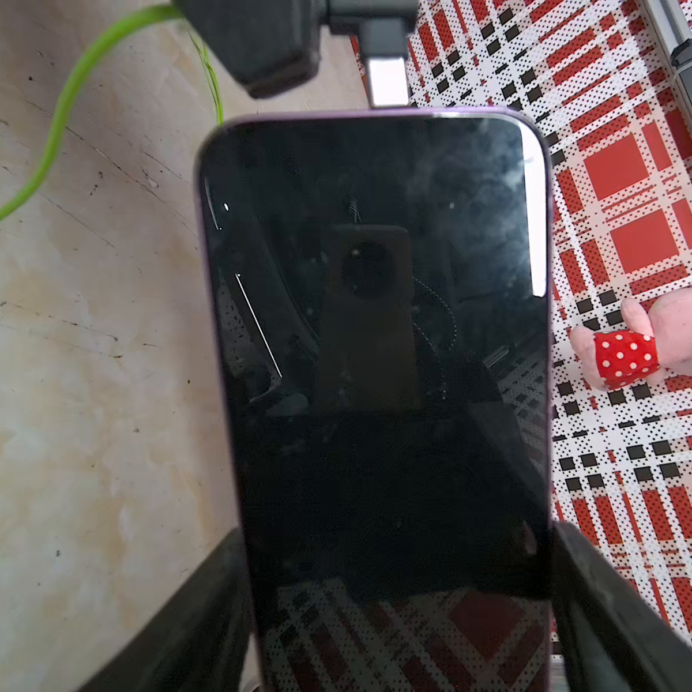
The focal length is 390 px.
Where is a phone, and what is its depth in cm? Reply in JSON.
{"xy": [376, 222], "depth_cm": 8.2}
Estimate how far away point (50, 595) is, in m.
0.181
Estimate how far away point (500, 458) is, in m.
0.089
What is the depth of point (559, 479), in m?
0.630
